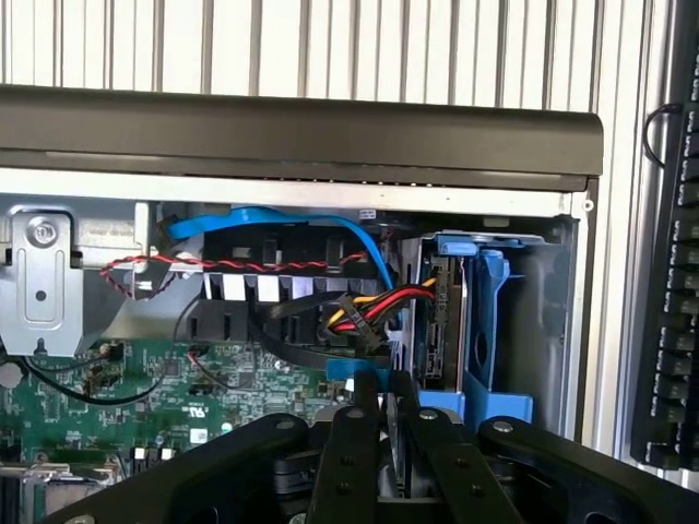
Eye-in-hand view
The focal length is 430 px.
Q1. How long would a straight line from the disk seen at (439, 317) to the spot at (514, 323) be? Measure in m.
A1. 0.070 metres

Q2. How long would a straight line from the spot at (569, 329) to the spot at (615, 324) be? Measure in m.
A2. 0.221 metres

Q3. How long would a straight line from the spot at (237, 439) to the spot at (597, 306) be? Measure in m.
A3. 0.366 metres

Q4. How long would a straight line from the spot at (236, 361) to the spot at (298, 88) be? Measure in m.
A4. 0.230 metres

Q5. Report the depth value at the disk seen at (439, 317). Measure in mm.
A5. 201 millimetres

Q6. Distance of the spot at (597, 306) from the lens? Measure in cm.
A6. 37.0 centimetres

